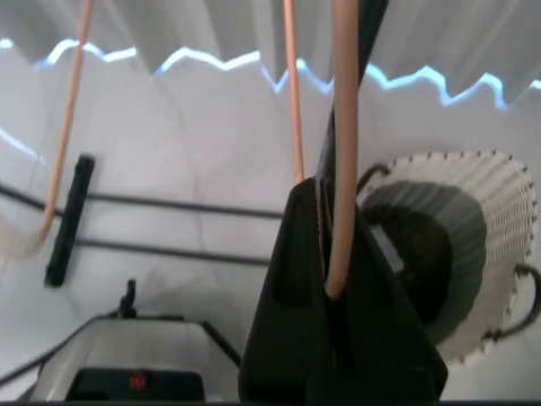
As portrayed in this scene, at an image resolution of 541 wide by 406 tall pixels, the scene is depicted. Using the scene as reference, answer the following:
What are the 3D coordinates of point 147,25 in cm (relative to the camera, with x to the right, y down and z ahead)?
(-36.6, -52.7, 108.7)

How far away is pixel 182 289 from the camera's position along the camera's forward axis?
1057 millimetres

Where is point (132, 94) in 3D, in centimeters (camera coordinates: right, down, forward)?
(-46.0, -36.3, 122.8)

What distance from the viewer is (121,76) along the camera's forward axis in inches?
49.09

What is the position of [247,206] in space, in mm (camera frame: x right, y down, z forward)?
(-70, 11, 1111)

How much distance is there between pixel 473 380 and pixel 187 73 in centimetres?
127.0

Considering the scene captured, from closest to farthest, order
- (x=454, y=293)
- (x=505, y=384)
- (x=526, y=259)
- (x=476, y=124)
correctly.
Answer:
(x=526, y=259) < (x=454, y=293) < (x=505, y=384) < (x=476, y=124)

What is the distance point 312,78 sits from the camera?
120.6 cm

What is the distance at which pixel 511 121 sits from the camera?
1.15 metres

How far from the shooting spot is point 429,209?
897mm

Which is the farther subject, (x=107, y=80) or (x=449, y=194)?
(x=107, y=80)

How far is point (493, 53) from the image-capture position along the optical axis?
100.0 cm

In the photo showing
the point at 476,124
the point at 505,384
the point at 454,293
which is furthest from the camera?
the point at 476,124

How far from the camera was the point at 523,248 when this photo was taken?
60.1 cm

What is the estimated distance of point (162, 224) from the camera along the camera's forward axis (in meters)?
1.11

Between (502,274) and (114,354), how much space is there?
73.6 cm

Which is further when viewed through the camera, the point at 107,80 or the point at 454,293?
the point at 107,80

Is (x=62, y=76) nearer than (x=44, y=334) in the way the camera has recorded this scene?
No

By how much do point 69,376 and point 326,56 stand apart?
101.3cm

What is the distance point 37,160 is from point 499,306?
1.31 m

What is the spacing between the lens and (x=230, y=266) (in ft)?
3.49

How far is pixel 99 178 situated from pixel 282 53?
2.245 feet

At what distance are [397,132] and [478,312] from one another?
26.22 inches
